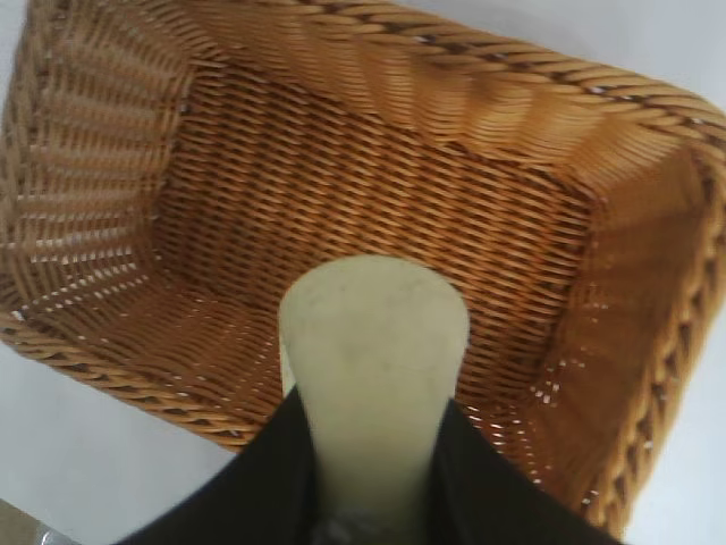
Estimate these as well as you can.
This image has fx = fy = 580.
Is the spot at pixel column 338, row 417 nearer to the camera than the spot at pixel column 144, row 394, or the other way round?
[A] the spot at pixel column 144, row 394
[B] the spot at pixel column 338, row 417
B
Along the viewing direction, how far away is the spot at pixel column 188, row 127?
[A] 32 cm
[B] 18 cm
A
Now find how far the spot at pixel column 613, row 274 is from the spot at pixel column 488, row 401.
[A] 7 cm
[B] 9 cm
B
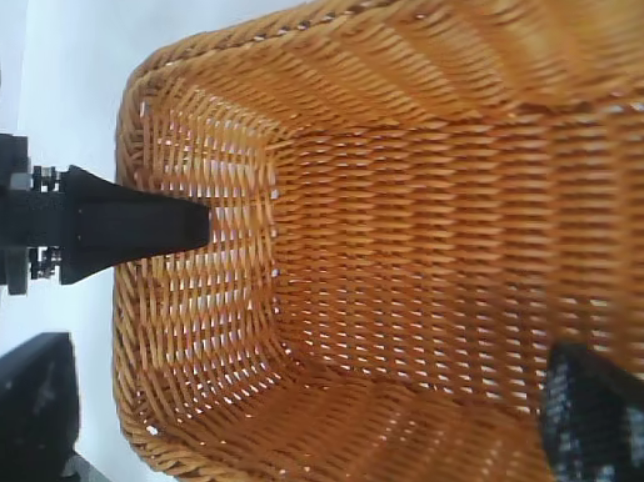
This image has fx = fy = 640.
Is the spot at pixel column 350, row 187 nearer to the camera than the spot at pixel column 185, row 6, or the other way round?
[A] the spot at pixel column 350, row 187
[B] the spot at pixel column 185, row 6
A
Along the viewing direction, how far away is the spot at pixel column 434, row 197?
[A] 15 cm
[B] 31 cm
B
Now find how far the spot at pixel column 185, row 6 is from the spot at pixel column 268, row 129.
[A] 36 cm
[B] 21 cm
B
